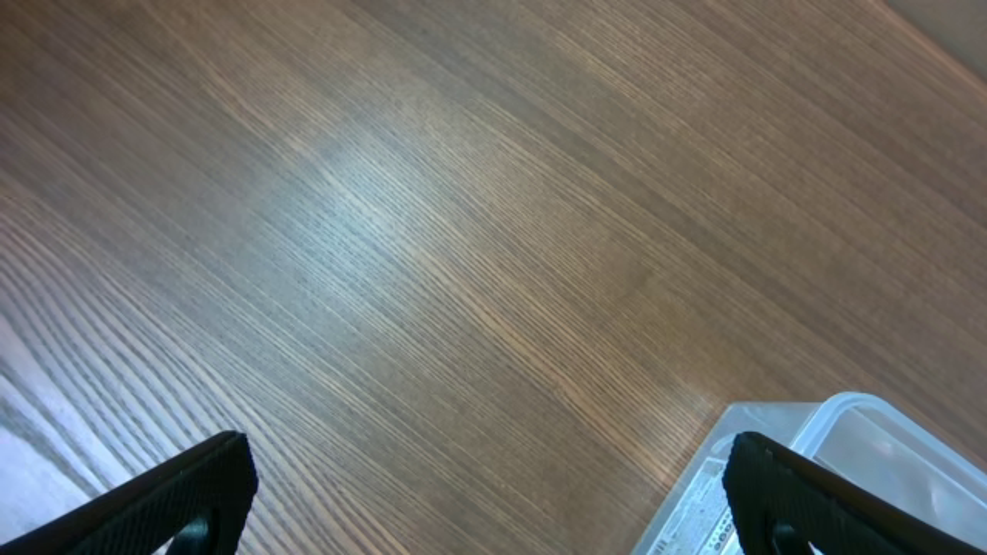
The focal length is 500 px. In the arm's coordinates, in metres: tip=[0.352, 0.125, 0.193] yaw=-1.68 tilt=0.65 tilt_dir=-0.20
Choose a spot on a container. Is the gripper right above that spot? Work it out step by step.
Container: at (936, 487)
Spot straight below the gripper: (466, 399)
Error right in the image: about 0.300 m
Error up in the image: about -0.053 m
Image right, in the arm's axes = (cos(yaw), sin(yaw)) = (cos(-1.68), sin(-1.68)) = (-0.109, -0.994)
Image up, in the arm's axes = (-sin(yaw), cos(yaw)) = (0.994, -0.109)
Move = error right * image right + error up * image up = 0.300 * (-0.109, -0.994) + (-0.053) * (0.994, -0.109) = (-0.085, -0.292) m
New position = tip + move = (0.352, 0.125) + (-0.085, -0.292) = (0.267, -0.167) m
Distance to move = sqrt((-0.085)^2 + (-0.292)^2) = 0.304 m
Lined up (within 0.02 m)? 0.304 >= 0.02, so no
